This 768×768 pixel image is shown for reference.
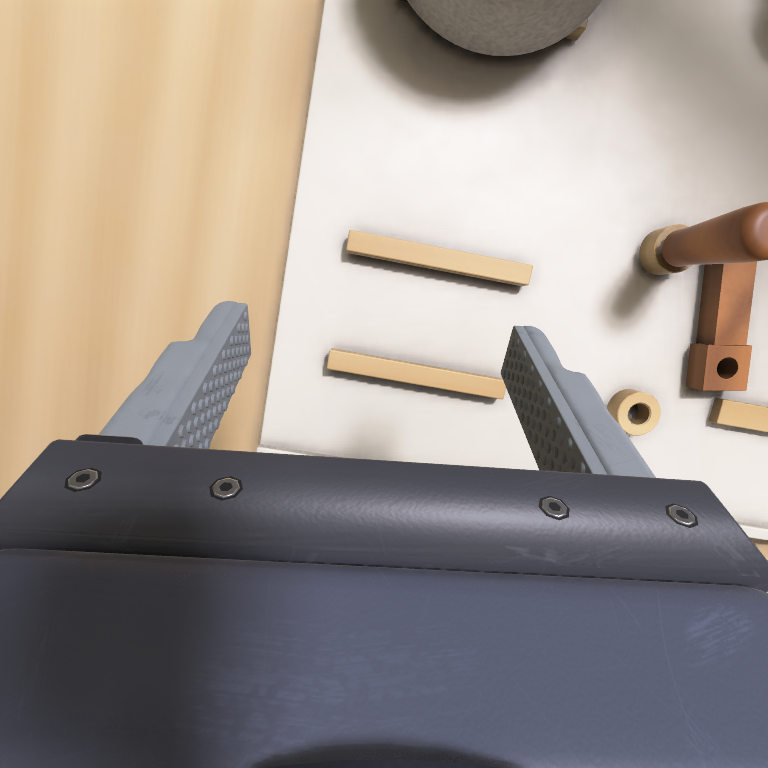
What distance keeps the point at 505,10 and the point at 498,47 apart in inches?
1.19

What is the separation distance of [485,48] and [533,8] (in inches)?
1.49

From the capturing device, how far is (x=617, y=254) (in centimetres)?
28.8

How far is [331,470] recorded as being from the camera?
2.97 inches

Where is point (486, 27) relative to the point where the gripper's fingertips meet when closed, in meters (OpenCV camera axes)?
(0.052, -0.162, 0.070)

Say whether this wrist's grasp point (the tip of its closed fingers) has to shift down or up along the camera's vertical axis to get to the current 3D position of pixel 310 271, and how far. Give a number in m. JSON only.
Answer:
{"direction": "up", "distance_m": 0.053}

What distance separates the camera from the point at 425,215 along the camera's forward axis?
280 mm

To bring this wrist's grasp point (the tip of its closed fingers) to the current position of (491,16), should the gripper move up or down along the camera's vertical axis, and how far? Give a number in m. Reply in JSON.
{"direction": "up", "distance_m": 0.160}

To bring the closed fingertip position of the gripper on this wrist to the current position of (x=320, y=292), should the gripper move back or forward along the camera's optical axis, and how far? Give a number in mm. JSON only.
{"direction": "forward", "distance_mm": 122}

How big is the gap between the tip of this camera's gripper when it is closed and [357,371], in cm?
11.9

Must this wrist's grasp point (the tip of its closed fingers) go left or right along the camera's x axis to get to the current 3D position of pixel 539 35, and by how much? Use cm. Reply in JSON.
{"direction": "right", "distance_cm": 8.1}

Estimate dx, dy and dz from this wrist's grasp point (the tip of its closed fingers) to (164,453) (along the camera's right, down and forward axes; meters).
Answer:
(-0.034, 0.027, -0.088)

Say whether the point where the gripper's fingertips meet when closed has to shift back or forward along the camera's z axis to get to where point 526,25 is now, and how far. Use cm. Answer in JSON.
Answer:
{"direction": "forward", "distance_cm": 6.6}

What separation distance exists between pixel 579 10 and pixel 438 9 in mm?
69

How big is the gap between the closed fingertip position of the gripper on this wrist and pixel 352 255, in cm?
13.6

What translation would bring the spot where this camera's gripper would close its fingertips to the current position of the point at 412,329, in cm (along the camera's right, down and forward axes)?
(1.9, -1.8, 12.8)

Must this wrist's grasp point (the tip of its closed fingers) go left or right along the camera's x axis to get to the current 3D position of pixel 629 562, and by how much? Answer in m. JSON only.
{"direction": "right", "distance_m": 0.036}

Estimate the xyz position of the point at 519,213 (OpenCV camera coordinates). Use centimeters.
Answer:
(8.2, -10.3, 28.2)

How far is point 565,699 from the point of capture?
0.049 meters

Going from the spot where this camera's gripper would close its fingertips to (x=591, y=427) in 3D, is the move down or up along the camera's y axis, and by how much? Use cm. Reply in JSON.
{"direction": "down", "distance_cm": 2.6}
